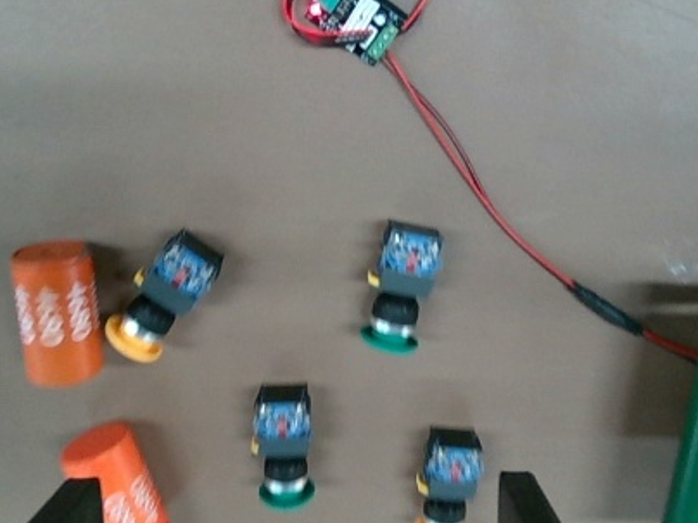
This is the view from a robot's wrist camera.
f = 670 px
Assuming the camera doesn't move, which way should the orange cylinder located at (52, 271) be pushed sideways so it sits in the horizontal centre of the image? right
In the wrist camera's frame, what's the left/right, up/down and forward/back translation from the orange cylinder located at (52, 271) to the small circuit board located at (348, 6)? [inches] Positive means right and up and forward. [6.8, 5.9, -0.6]
